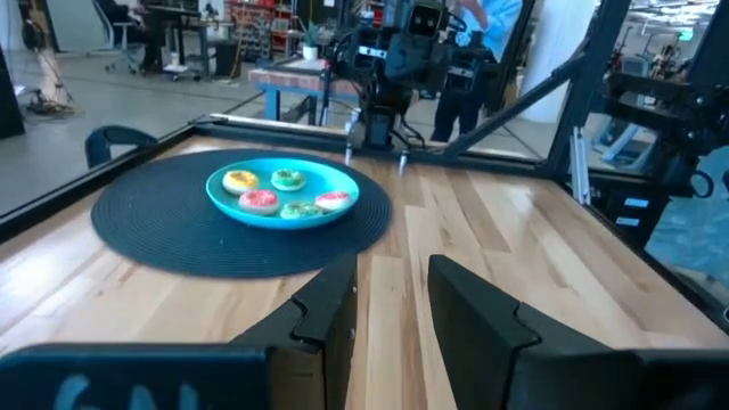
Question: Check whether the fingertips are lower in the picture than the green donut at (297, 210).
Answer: Yes.

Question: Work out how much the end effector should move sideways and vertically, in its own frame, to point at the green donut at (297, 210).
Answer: The alignment correction needed for the green donut at (297, 210) in the gripper frame is 96 millimetres to the left and 100 millimetres down.

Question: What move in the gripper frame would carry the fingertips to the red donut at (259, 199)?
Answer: In the tool frame, the offset from the fingertips to the red donut at (259, 199) is 149 millimetres to the left, 95 millimetres down and 348 millimetres forward.

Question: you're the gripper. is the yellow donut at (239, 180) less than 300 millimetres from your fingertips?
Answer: No

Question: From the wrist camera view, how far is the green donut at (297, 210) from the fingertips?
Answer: About 353 millimetres from the green donut at (297, 210).

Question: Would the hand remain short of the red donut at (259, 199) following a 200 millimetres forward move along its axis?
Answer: Yes

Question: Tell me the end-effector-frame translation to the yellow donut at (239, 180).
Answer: The gripper should go 189 millimetres to the left, 83 millimetres down and 396 millimetres forward.

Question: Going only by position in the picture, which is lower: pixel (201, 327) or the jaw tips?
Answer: Pixel (201, 327) is lower in the picture.

